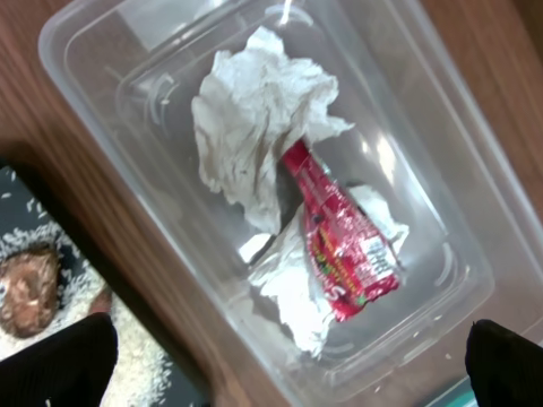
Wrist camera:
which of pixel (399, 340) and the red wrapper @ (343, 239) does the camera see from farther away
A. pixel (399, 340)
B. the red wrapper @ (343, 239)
A. pixel (399, 340)
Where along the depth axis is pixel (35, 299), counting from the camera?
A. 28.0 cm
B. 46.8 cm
A. 28.0 cm
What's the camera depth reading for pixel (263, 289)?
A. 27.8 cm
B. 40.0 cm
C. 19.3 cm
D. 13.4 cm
A. 27.8 cm
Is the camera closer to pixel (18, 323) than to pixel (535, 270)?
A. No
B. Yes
A. No
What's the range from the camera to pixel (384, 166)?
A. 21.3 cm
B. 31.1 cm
B. 31.1 cm
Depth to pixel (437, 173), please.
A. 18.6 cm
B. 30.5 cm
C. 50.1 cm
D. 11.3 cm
B. 30.5 cm
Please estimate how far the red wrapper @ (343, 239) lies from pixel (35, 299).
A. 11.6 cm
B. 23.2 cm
B. 23.2 cm
